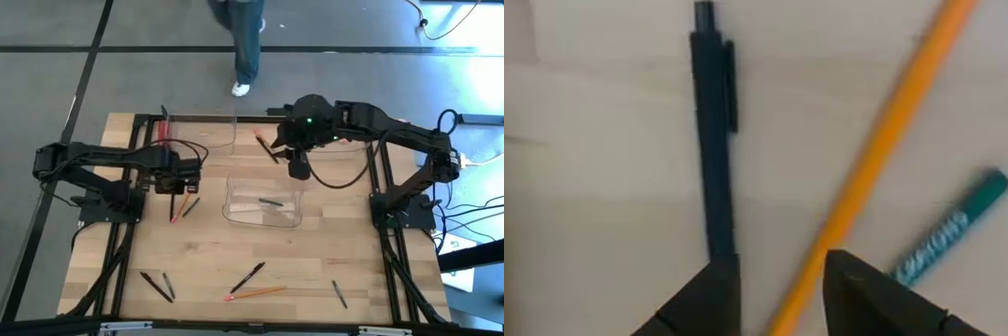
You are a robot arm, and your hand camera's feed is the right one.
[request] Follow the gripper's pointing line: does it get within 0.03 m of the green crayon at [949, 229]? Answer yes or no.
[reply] No.
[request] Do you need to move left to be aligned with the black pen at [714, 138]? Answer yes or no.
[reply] Yes.
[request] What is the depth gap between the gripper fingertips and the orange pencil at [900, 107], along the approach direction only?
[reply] About 0.065 m.
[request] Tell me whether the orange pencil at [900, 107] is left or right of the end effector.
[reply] Right.
